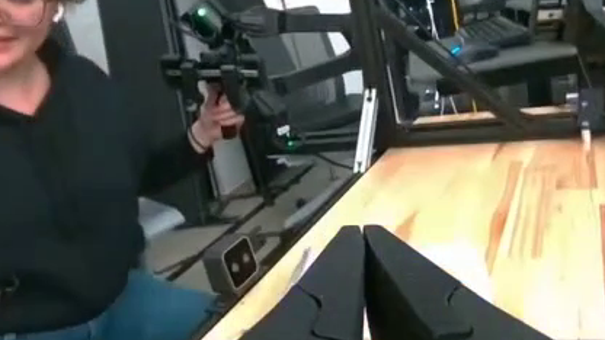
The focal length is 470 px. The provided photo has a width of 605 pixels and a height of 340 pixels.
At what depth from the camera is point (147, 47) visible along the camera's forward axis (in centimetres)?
275.3

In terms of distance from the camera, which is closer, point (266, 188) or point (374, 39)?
point (374, 39)

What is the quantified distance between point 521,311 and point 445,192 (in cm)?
25.2

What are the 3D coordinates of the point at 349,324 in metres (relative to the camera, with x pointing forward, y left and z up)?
(0.063, -0.006, -0.021)

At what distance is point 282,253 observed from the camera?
21.15 inches

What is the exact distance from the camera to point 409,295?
7.0 cm

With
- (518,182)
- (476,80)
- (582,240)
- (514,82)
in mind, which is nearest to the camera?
(582,240)

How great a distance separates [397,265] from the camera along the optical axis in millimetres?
82

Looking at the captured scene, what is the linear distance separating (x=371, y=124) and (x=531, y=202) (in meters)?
0.31

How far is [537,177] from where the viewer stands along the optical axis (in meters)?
0.58

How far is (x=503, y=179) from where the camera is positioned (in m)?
0.59

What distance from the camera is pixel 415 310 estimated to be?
0.07m

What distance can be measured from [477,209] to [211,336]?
0.32 metres

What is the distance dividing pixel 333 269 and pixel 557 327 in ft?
1.06

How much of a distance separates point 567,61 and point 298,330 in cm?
123.9

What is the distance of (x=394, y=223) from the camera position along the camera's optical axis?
54.7 centimetres

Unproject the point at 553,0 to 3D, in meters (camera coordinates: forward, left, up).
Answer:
(0.541, -0.297, 0.201)

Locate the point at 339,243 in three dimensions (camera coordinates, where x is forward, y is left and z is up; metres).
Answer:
(0.094, -0.008, -0.015)

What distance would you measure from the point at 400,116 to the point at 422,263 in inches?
29.78

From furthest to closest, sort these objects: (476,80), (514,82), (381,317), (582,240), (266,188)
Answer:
(266,188) > (514,82) > (476,80) > (582,240) > (381,317)

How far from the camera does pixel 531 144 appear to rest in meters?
0.69

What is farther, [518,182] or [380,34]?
[380,34]

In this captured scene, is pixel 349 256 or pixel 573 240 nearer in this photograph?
pixel 349 256
